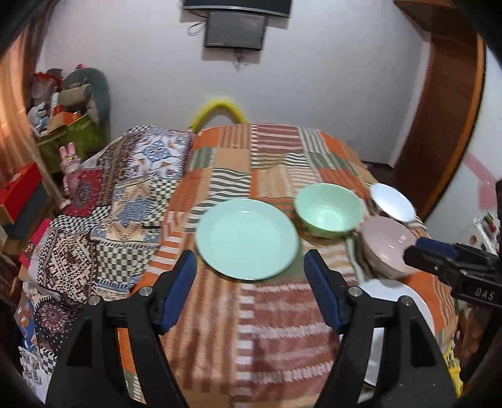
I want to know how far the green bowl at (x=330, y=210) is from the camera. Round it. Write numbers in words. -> Sixteen inches.
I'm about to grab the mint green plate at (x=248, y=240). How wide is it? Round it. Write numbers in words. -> Seven inches.
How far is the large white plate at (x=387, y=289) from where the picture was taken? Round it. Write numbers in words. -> Ten inches.
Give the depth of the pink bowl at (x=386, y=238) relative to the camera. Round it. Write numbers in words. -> Thirteen inches.
